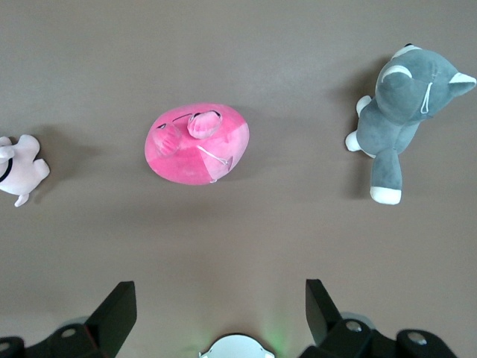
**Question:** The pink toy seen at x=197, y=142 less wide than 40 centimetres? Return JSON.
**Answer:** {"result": true}

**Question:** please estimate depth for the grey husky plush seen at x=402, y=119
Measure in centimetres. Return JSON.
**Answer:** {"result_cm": 47}

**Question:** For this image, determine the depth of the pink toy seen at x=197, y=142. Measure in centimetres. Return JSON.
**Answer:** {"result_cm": 45}

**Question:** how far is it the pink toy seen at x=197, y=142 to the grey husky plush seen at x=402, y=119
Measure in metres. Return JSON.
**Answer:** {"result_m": 0.34}

